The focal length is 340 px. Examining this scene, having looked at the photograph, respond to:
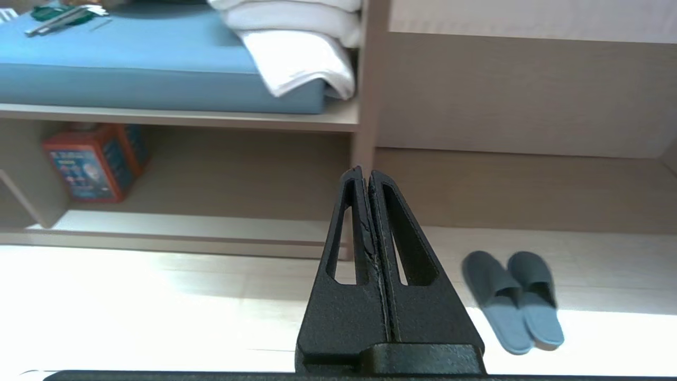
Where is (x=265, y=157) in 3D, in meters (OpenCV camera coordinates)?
(-0.245, -0.108, 1.111)

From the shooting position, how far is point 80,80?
0.628m

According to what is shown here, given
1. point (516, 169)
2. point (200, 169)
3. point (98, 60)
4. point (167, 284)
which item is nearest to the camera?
point (98, 60)

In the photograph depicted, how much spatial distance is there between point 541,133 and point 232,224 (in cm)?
110.1

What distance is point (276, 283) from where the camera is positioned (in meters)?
0.870

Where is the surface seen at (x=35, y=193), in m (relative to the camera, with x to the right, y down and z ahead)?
(-0.751, 0.006, 0.833)

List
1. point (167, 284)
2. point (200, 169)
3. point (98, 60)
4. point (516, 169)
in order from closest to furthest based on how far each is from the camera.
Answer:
point (98, 60) → point (167, 284) → point (200, 169) → point (516, 169)

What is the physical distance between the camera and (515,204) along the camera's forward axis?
110.2cm

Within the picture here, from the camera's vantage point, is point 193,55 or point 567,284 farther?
point 567,284

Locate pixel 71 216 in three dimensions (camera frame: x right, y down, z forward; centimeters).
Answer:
(-72.7, 6.9, 91.3)

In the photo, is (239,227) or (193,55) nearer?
(193,55)

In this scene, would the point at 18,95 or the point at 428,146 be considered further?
the point at 428,146

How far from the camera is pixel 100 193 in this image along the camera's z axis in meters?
0.929

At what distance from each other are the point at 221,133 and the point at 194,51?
56.3cm

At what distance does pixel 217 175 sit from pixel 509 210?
36.14 inches

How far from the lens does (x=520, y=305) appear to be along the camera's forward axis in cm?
82.6

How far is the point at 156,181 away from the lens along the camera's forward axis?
1023mm

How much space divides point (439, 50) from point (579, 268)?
0.749 metres

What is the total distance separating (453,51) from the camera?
41.76 inches

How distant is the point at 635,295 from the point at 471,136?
2.180ft

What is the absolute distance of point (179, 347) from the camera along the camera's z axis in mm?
747

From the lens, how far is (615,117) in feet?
3.879

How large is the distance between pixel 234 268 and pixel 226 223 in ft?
0.397
